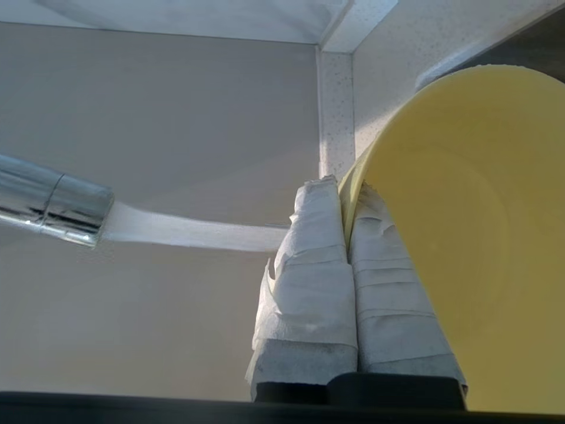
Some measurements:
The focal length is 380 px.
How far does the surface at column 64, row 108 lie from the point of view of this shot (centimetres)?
The surface at column 64, row 108 sits about 48.1 centimetres away.
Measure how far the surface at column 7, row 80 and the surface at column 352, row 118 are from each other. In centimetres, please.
Best guess: 42.9 centimetres.
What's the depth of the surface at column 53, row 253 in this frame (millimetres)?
The camera is 478 millimetres from the surface at column 53, row 253.
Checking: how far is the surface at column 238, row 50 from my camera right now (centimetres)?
Roughly 51.3 centimetres.
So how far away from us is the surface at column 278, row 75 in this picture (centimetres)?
It's roughly 51.5 centimetres from the lens.
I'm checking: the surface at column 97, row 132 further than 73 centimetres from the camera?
No
